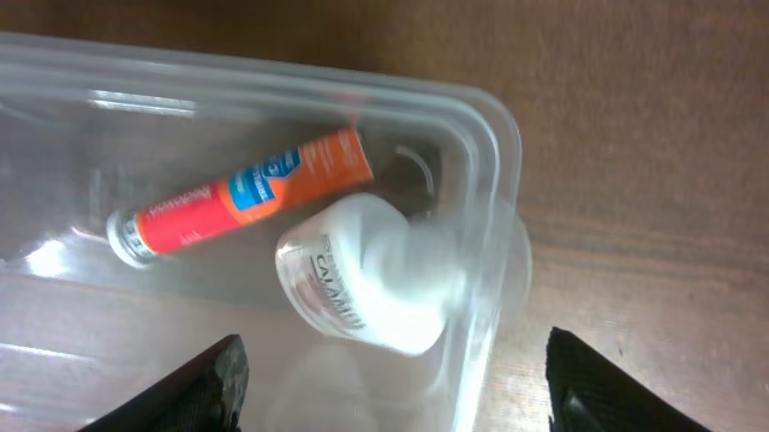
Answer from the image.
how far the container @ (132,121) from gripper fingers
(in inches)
The gap is 8.6 inches.
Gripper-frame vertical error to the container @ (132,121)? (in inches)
The up/down offset of the container @ (132,121) from the tool axis, in the tool frame, is 1.0 inches up.
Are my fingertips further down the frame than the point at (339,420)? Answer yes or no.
No.
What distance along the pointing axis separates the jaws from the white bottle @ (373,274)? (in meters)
About 0.068 meters, forward only.
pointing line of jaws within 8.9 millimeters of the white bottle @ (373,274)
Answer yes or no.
No.
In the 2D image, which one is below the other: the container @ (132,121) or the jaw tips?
The jaw tips appear below the container @ (132,121) in the 2D image.
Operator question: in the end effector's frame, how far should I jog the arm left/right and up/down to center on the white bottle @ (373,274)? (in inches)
The gripper should go 0.1 inches to the left and 0.8 inches down.
